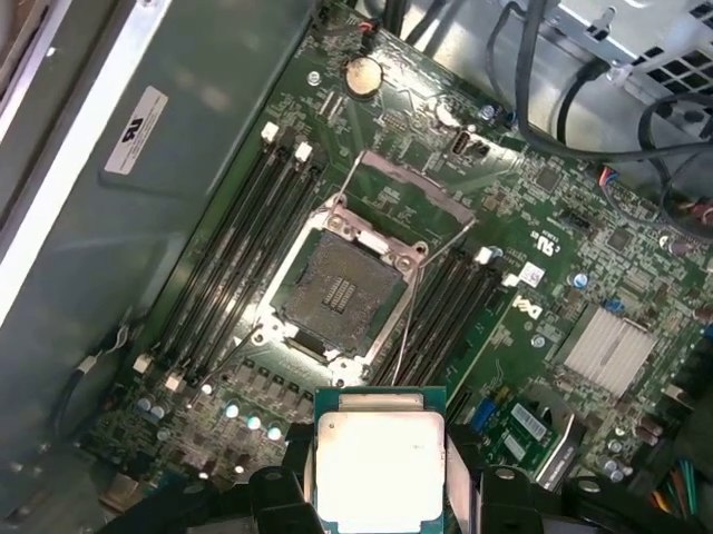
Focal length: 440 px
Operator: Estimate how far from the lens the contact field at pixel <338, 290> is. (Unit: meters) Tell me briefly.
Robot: From the lens, the contact field at pixel <338, 290> is about 0.261m away.
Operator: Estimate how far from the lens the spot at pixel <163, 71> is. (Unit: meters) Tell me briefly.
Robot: From the lens, the spot at pixel <163, 71> is about 0.137m away.
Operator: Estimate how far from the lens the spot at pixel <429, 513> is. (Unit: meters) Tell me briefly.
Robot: From the lens, the spot at pixel <429, 513> is about 0.145m away.
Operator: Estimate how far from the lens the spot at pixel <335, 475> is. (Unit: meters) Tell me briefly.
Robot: From the lens, the spot at pixel <335, 475> is about 0.141m away.
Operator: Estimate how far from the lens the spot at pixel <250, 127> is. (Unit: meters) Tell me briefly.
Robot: From the lens, the spot at pixel <250, 127> is about 0.249m away.
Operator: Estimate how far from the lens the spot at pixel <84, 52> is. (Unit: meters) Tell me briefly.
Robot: From the lens, the spot at pixel <84, 52> is about 0.103m away.
